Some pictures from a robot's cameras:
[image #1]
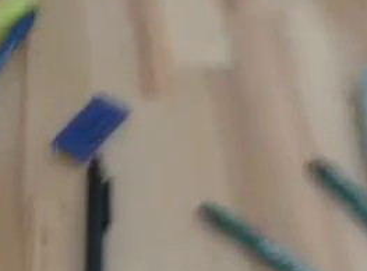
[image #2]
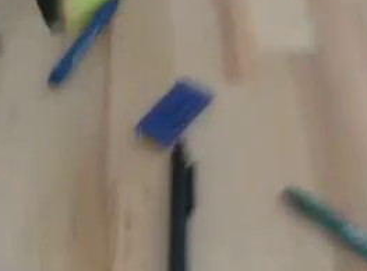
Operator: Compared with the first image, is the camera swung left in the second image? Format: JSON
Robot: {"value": "yes"}
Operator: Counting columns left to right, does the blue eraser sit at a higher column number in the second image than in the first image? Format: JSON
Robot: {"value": "yes"}
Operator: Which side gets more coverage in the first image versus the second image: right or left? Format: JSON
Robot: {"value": "right"}
